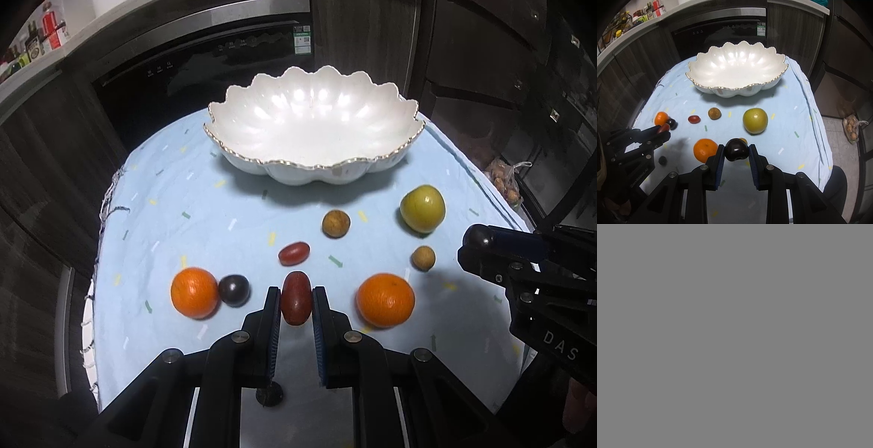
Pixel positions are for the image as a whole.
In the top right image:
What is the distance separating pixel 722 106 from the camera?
25.3cm

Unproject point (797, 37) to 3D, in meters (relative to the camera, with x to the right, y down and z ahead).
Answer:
(0.326, -0.437, 0.380)

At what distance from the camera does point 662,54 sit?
0.467 meters

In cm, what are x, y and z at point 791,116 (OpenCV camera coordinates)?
(12.2, -0.3, 21.6)

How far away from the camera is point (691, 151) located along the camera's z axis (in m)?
0.197

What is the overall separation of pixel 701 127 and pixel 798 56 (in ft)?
2.108

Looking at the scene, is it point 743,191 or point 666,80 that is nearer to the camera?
point 743,191

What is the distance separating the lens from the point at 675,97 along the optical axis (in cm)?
29.0

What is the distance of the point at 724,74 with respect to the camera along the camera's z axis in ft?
1.035

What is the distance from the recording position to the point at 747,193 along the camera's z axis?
0.147m

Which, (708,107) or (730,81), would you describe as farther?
(730,81)

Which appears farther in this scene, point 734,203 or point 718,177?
point 734,203

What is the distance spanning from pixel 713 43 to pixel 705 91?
1.584 ft

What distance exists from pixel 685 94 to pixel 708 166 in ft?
0.912

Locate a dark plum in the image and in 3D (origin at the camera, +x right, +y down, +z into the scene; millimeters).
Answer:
[736, 149], at (0, 33, 111)

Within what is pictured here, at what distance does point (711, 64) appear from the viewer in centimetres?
33.2

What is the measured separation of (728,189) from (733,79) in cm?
27.7

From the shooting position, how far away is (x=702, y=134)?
0.216 m
